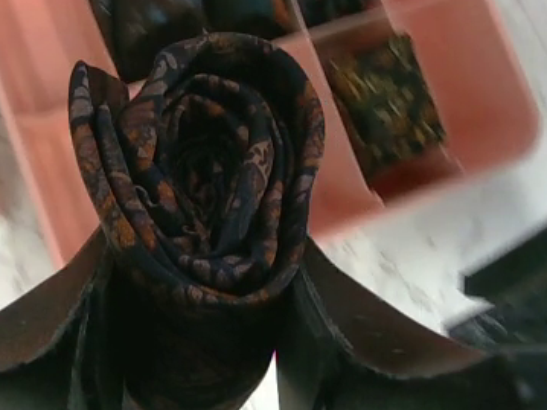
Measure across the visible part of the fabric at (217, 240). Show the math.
Physical size ~ 8.0 cm
Edges: (182, 43), (246, 395)
Size in pixels = sqrt((246 - 182)**2 + (395 - 43)**2) = 358 px
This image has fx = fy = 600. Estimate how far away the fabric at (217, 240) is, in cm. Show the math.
Depth = focal length * physical size / size in pixels = 600 * 8.0 / 358 = 13.4 cm
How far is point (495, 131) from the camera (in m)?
0.383
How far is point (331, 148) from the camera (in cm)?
36.7
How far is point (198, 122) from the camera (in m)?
0.140
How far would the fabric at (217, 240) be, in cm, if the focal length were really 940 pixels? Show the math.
Depth = focal length * physical size / size in pixels = 940 * 8.0 / 358 = 21.0 cm
